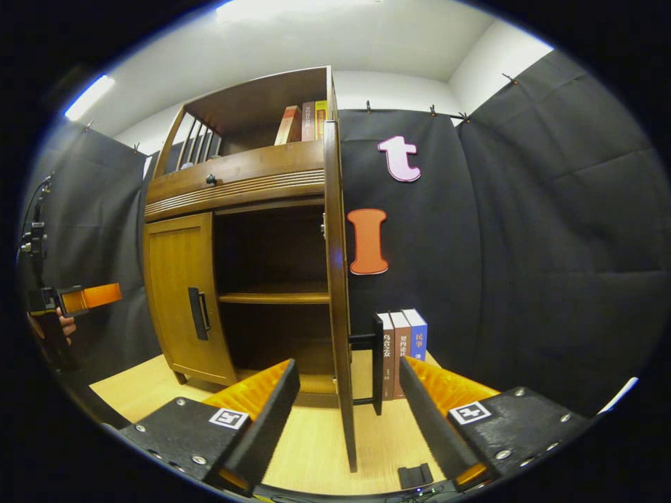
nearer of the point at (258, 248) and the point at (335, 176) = the point at (335, 176)
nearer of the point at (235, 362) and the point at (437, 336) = the point at (235, 362)
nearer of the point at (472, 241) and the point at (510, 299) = the point at (510, 299)
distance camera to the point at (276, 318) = 78 cm
